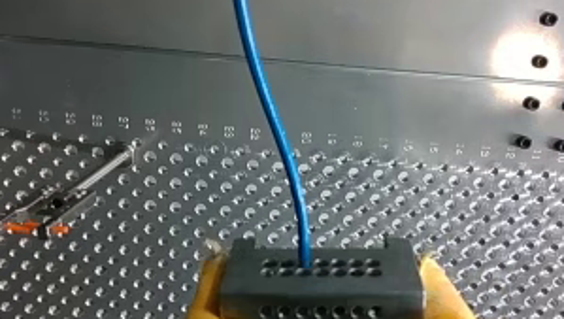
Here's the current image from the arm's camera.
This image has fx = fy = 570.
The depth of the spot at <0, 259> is 48 centimetres.
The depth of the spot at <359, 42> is 42 centimetres.
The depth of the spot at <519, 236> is 45 centimetres.
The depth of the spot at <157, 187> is 45 centimetres.
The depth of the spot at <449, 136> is 44 centimetres.
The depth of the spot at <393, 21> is 42 centimetres.
